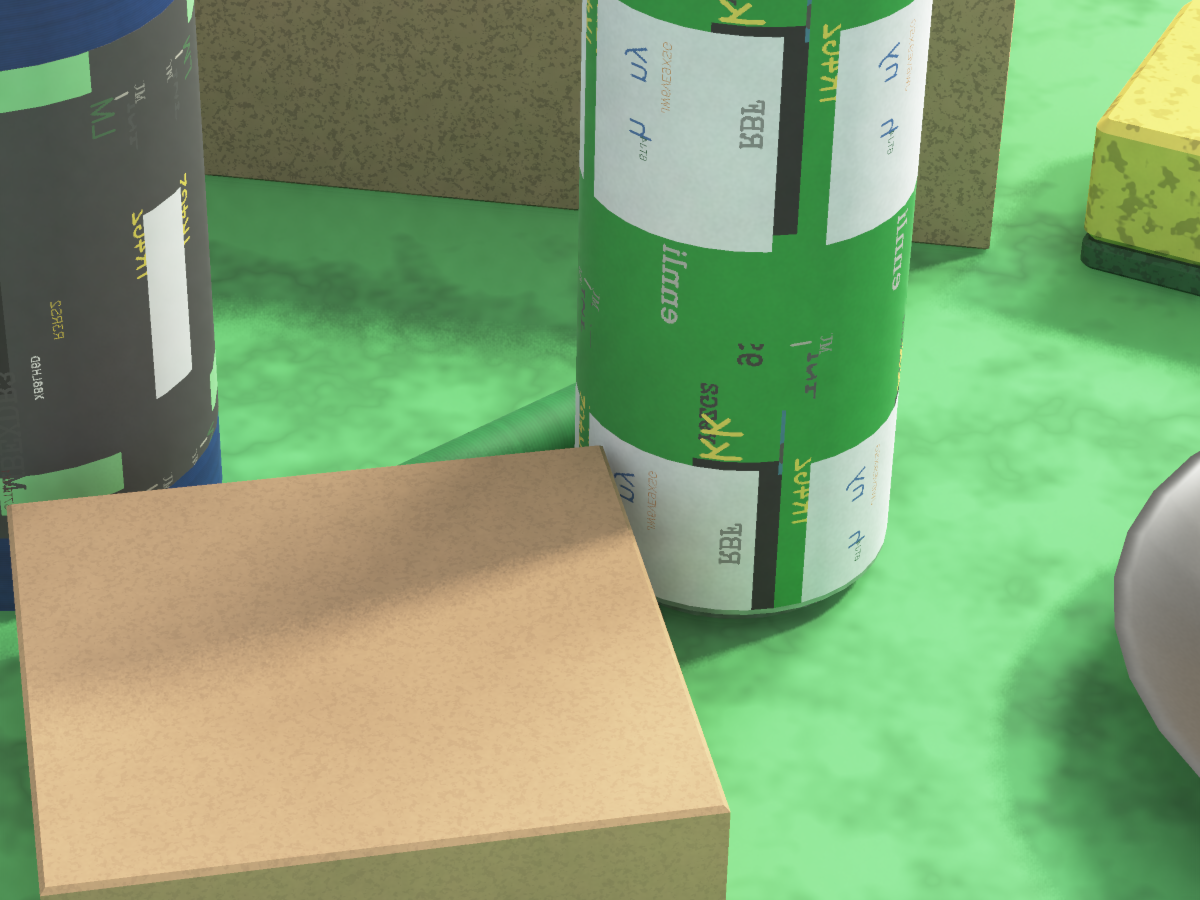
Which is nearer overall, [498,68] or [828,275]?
[828,275]

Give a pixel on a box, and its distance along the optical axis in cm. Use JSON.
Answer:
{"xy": [360, 692], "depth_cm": 46.7}

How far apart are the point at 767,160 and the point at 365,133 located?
173 mm

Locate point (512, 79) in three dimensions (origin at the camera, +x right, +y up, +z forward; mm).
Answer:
(-17, 71, 622)

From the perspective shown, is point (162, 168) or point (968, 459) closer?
point (162, 168)

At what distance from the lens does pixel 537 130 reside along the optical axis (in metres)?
0.627

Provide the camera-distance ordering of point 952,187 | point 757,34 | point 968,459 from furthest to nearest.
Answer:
1. point 952,187
2. point 968,459
3. point 757,34

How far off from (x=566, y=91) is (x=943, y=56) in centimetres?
7.3

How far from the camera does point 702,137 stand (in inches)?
18.74

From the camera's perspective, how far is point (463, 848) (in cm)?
44.2

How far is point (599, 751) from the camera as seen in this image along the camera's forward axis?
457 millimetres

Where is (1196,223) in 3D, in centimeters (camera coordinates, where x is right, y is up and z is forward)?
(11.2, 4.3, 60.6)

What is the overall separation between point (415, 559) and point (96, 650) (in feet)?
0.168

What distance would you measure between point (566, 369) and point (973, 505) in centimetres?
8.2

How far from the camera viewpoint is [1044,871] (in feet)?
1.584

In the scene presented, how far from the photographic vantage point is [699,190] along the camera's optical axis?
0.481m

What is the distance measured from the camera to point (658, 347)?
1.642 ft

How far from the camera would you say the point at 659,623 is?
0.481 meters
